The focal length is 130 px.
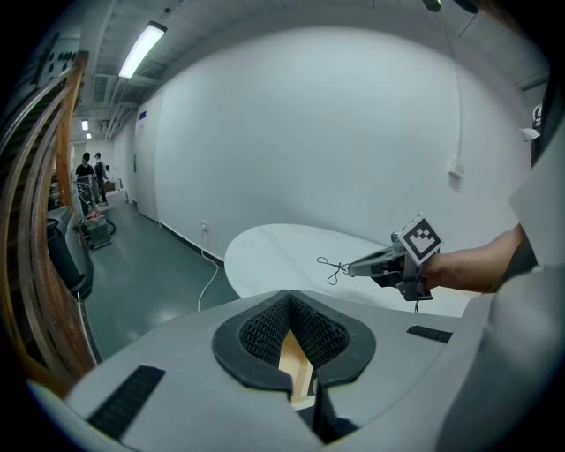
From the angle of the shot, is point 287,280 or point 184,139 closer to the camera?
point 287,280

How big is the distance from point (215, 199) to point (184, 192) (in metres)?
0.51

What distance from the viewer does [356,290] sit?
0.35m

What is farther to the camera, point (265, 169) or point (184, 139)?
point (184, 139)

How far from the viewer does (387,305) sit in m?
0.31

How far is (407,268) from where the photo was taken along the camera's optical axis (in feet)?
0.63

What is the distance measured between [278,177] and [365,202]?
0.54 metres

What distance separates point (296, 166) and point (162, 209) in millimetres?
1998

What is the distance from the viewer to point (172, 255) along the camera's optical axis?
126.7cm

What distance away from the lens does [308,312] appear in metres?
0.08

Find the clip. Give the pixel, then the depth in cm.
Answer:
(338, 267), 45.2 cm

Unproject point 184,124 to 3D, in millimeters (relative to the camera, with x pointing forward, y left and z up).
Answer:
(953, 1005, 1008)

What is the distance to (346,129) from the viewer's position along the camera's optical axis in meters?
0.59

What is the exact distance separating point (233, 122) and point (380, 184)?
1.05 metres

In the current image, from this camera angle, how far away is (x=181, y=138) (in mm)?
1015

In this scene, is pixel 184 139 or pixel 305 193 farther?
pixel 184 139

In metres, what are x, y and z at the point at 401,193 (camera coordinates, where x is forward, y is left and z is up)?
(0.585, -0.630, 0.175)

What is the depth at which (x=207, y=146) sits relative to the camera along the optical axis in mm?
931
